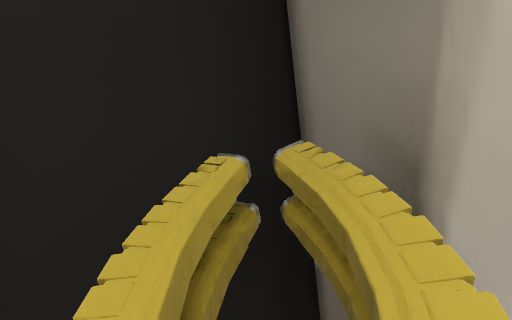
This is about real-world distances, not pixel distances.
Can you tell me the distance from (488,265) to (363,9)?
13.9 cm

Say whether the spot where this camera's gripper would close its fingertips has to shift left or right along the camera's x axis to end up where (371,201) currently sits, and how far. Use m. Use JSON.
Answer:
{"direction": "right", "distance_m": 0.032}

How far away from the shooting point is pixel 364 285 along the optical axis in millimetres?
72

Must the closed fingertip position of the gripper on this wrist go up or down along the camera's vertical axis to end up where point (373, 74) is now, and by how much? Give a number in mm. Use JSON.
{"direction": "up", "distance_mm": 56}

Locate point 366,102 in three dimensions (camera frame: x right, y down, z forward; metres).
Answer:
(0.057, -0.030, 0.143)

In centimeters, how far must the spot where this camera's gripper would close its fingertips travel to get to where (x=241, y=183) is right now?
2.1

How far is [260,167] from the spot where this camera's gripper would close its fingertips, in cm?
14.4

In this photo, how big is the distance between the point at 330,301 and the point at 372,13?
1.099 feet

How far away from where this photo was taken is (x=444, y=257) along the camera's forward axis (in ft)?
0.218

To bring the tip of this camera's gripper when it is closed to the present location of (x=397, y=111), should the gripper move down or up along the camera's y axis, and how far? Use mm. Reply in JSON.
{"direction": "up", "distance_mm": 36}

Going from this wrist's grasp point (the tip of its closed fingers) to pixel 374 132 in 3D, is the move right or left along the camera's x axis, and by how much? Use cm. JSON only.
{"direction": "right", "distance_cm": 5.6}

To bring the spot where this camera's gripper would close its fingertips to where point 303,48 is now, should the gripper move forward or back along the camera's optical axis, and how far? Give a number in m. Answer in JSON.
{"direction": "forward", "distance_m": 0.074}

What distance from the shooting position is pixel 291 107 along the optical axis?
10.87 inches

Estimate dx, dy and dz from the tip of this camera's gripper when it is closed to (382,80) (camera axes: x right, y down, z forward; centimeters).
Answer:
(5.2, -5.1, -2.1)

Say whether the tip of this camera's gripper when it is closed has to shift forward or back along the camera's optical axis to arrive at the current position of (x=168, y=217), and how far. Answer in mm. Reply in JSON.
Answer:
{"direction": "back", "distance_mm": 47}

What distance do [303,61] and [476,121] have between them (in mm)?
153

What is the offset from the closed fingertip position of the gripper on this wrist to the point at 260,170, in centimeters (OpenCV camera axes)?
(-0.1, -0.4, 14.5)

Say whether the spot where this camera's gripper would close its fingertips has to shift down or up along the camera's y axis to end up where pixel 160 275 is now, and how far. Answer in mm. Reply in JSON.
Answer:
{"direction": "down", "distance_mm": 18}

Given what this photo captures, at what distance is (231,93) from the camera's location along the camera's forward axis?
24.5 cm

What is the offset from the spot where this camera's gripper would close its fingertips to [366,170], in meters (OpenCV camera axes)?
(0.060, -0.009, 0.016)
